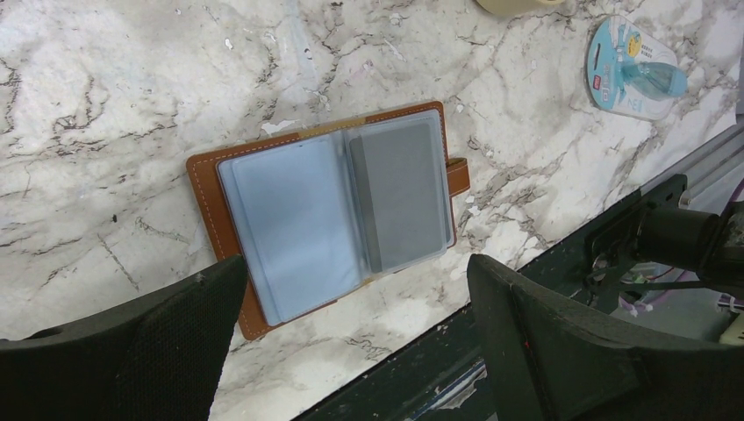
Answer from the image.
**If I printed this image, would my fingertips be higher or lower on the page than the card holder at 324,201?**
Lower

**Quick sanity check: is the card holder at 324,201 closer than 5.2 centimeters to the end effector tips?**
No

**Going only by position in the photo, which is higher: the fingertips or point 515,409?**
The fingertips

